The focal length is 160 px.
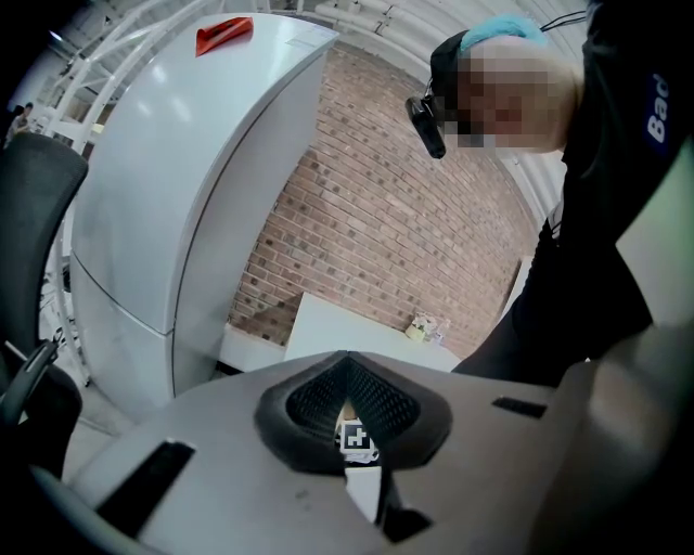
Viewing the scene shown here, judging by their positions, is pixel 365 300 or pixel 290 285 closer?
pixel 290 285

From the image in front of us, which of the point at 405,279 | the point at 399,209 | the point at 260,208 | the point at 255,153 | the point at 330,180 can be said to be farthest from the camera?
the point at 405,279

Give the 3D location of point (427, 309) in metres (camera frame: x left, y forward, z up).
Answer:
(-0.573, 1.087, -0.254)

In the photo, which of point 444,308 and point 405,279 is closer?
point 405,279

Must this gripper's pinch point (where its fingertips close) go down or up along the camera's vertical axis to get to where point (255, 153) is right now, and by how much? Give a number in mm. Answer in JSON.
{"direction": "up", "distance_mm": 368}

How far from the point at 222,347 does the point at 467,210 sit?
1888mm

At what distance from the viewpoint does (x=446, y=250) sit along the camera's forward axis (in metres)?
1.03

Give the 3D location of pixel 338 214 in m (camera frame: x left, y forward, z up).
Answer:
(0.048, 0.847, 0.324)

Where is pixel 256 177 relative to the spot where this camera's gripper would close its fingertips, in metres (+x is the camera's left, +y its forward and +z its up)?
(0.285, 0.307, 0.349)

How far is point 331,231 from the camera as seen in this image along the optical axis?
0.86 meters

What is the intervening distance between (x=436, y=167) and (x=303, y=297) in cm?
117.6

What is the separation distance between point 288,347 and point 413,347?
0.77 m

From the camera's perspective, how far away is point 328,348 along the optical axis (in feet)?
1.56

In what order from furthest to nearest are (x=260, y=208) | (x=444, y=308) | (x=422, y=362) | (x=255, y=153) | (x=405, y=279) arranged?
(x=444, y=308)
(x=405, y=279)
(x=422, y=362)
(x=260, y=208)
(x=255, y=153)

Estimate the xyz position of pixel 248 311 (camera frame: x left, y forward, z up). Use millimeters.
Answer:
(573, 852, -218)

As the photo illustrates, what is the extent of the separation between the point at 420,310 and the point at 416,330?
161mm

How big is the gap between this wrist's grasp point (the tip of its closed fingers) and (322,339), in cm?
44.0

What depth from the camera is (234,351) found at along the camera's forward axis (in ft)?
2.62

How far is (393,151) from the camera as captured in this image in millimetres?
832

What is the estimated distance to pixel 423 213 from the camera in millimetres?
945

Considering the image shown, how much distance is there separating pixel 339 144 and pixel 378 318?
106.3 centimetres

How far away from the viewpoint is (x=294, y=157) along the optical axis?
0.61 m

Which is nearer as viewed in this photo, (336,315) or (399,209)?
(336,315)

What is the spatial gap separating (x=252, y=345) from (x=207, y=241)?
2.532ft

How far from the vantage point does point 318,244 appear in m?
0.86

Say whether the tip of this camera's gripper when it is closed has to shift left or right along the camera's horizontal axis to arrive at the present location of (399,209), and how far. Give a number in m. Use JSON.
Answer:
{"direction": "right", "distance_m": 0.300}

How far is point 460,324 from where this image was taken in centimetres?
120.3
